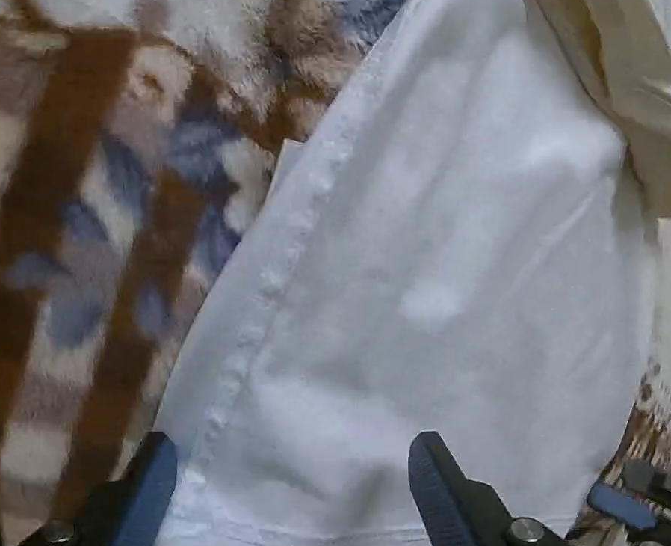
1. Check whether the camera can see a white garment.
Yes
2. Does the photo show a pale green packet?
No
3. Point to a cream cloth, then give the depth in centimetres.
[610, 28], 14 centimetres
